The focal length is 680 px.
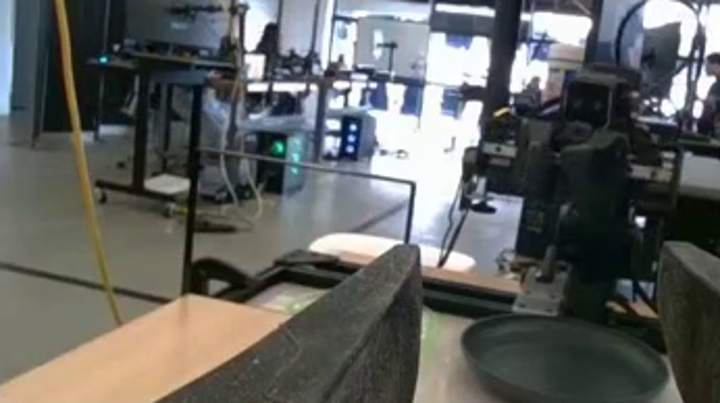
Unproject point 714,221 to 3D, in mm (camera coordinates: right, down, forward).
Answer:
(559, 33, 987)

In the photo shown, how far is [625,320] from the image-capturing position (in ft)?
2.472

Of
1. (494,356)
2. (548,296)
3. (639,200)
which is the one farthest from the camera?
(548,296)

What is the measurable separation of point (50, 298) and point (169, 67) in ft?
5.052

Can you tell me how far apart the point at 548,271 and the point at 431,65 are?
4122mm

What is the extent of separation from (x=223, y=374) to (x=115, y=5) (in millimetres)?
4309

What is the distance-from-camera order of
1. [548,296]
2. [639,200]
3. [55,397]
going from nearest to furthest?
[55,397] → [639,200] → [548,296]

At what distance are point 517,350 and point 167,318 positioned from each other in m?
0.328

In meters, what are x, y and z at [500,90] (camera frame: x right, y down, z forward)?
(0.241, -0.191, 1.124)

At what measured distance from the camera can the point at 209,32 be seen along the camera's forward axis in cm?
412.6

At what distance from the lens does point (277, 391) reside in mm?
64

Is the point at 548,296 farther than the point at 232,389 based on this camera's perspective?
Yes

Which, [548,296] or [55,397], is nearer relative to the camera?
[55,397]

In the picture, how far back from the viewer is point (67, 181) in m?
4.737

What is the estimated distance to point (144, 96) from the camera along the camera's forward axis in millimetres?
4010

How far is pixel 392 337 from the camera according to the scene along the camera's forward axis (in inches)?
3.34

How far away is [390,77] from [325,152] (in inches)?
28.04

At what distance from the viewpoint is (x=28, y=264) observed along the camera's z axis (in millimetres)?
3228

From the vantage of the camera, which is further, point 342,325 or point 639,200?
point 639,200

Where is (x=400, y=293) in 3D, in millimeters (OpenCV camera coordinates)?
(6, 12, 89)

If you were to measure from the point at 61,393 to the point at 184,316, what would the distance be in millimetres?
137

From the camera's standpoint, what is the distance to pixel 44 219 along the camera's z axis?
154.34 inches

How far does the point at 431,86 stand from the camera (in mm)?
4723
